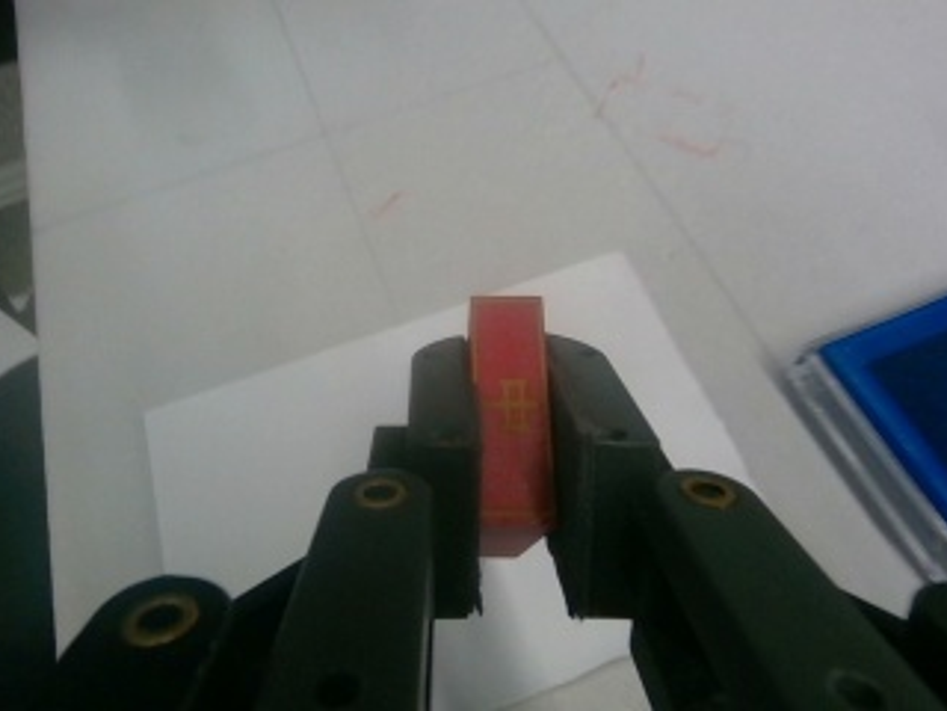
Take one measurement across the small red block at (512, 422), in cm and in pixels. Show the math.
True span ≈ 3.8 cm
Endpoints: (505, 298), (520, 553)
Span in pixels = √((520 − 505)² + (553 − 298)²) = 255 px
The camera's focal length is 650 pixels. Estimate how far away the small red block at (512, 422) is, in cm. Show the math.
Depth = focal length × true span ÷ span in pixels = 650 × 3.8 ÷ 255 = 9.7 cm
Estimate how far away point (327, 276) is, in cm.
20.1
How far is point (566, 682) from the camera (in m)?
0.143
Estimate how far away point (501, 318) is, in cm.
9.9
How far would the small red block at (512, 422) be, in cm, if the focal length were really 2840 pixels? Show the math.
Depth = focal length × true span ÷ span in pixels = 2840 × 3.8 ÷ 255 = 42.3 cm
